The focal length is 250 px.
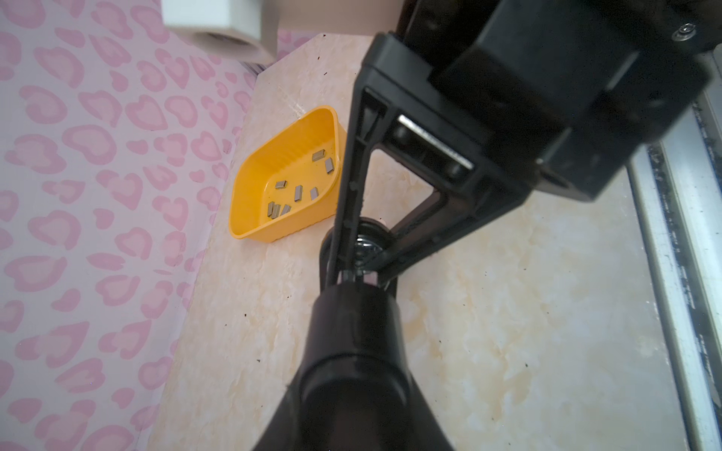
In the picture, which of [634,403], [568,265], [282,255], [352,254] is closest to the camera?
[352,254]

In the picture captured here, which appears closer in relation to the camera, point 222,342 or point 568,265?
point 568,265

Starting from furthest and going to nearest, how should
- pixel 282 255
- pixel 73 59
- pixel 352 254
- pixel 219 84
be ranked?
pixel 219 84 > pixel 73 59 > pixel 282 255 > pixel 352 254

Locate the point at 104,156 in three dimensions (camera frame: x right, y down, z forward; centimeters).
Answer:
(-48.7, -12.7, 49.8)

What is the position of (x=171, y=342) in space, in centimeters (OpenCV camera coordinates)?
(-39.9, 24.4, 56.1)

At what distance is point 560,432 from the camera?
0.625 feet

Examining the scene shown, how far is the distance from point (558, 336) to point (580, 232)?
0.086 m

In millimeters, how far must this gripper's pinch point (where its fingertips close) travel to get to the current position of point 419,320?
200

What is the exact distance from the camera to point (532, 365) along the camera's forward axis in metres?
0.211

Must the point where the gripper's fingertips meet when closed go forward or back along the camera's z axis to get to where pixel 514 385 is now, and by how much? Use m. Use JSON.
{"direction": "forward", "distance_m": 0.119}

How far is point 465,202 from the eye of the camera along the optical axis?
0.084 meters

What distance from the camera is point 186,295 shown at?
59.2cm

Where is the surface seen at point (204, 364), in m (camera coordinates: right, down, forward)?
(-0.271, 0.240, 0.465)

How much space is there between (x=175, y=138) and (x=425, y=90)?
0.707 metres

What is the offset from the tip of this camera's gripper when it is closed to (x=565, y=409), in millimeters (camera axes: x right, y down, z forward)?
(165, 81, 99)

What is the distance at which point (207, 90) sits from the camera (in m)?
0.670

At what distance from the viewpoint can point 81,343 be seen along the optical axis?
1.486ft

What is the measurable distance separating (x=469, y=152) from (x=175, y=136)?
716 mm

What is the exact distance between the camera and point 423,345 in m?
0.264

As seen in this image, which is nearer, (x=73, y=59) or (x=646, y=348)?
(x=646, y=348)

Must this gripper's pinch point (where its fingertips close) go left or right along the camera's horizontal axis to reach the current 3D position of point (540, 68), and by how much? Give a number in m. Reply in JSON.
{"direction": "right", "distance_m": 0.040}

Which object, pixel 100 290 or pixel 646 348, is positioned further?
pixel 100 290

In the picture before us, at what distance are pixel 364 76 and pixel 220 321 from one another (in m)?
0.521

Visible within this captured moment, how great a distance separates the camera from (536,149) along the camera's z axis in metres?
0.063

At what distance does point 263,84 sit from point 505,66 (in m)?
0.795

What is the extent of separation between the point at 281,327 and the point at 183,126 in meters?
0.533

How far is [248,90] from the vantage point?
0.770 meters
